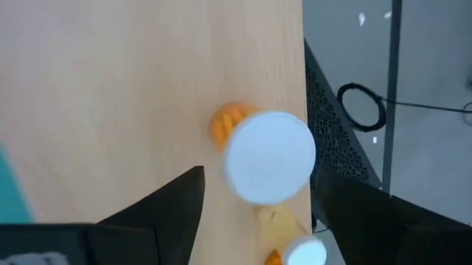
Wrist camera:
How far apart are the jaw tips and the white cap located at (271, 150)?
1.2 cm

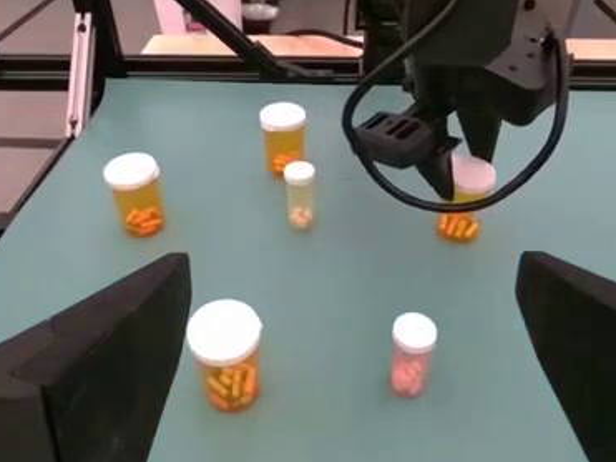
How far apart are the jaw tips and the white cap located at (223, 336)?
23.6 cm

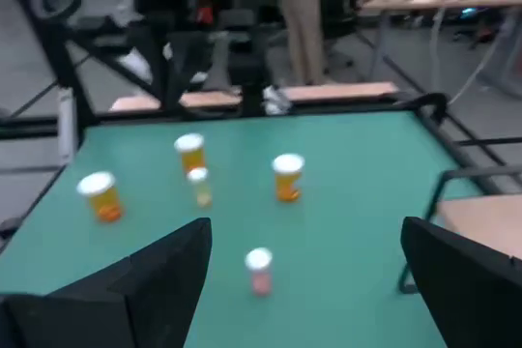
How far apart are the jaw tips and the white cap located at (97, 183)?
43.2 cm

